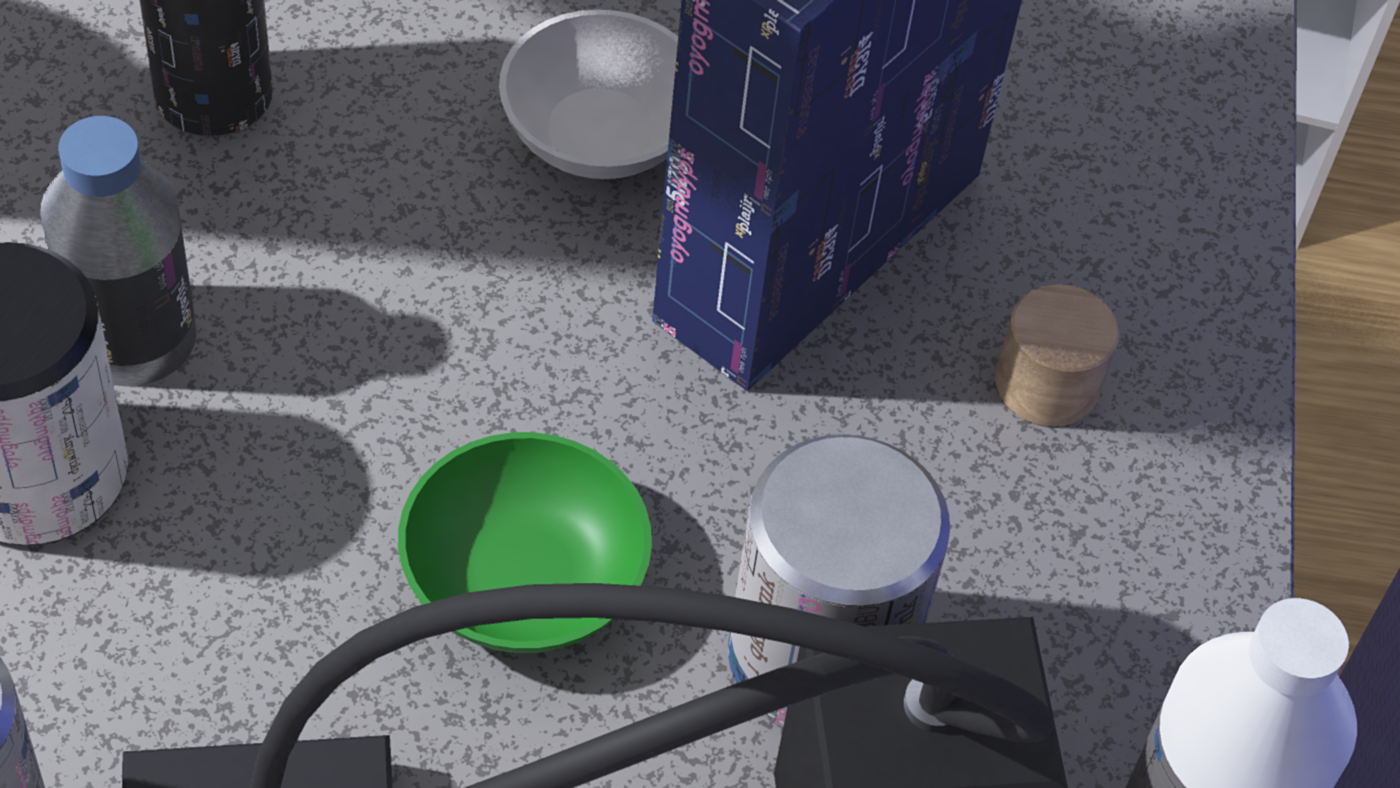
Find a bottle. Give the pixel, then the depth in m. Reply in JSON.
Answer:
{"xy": [1257, 709], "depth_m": 0.884}

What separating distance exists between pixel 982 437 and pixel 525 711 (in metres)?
0.23

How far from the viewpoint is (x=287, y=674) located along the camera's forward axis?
1.03 meters

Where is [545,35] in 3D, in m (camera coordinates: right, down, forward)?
(-0.070, -0.163, 1.197)

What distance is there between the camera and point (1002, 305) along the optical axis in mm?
1163

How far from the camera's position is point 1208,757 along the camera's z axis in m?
0.90

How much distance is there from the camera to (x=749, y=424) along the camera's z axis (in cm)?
111.7

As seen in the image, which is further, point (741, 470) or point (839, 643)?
point (741, 470)

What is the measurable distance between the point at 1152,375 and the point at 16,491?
1.575ft

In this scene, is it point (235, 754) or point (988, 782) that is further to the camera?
point (235, 754)

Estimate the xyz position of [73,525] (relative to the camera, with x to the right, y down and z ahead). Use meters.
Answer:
(-0.250, 0.052, 1.054)

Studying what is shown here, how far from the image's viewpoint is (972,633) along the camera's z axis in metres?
0.93

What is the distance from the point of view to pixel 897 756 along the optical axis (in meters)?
0.90

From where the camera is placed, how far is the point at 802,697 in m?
0.80

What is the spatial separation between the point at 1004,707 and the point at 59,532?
44.0cm

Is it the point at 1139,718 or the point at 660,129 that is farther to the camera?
the point at 660,129

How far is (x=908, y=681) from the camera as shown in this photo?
0.92m

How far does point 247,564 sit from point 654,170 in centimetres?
26.9
